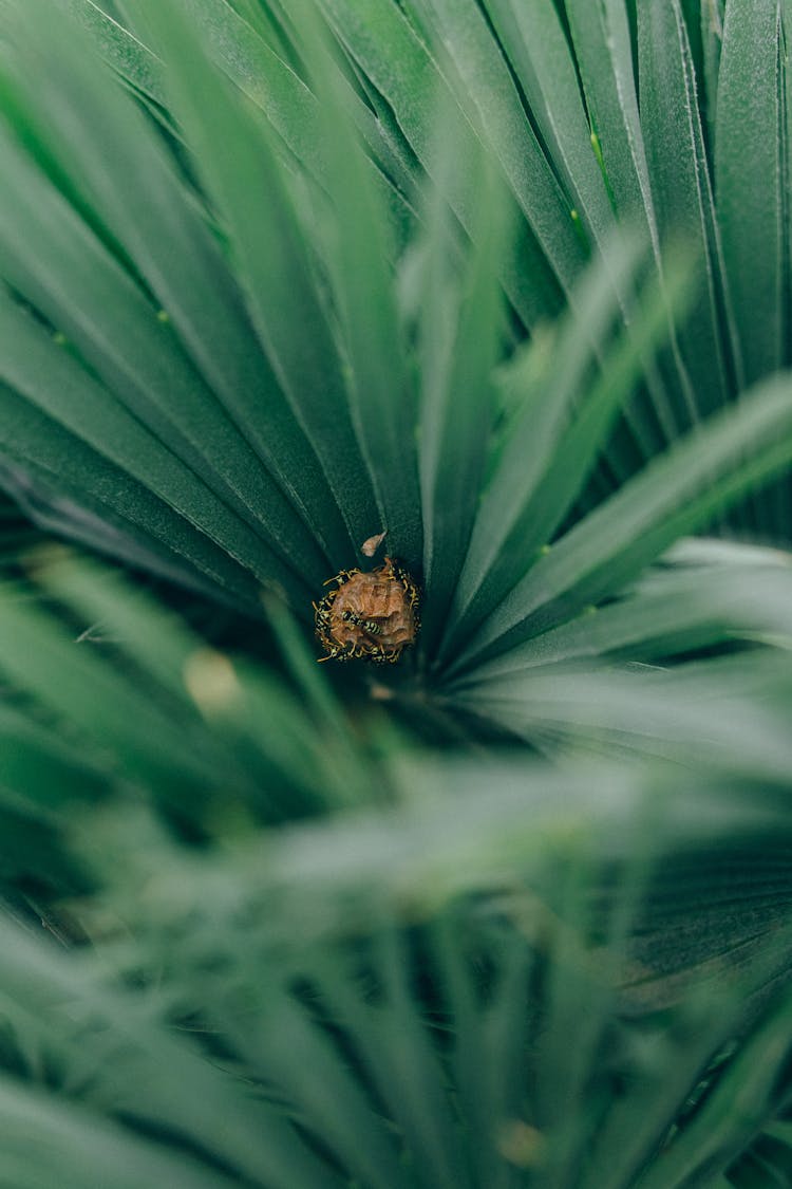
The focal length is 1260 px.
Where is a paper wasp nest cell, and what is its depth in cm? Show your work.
Location: (369, 614)
Opposite edges: (322, 646), (416, 583)
Span in pixels = sqrt((416 - 322)^2 + (646 - 583)^2) = 113 px
True span: about 6.2 cm
Distance from the camera = focal length * true span / span in pixels = 1260 * 6.2 / 113 = 69.1 cm
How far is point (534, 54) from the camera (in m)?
0.69
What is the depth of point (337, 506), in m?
0.66
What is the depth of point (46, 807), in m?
0.55
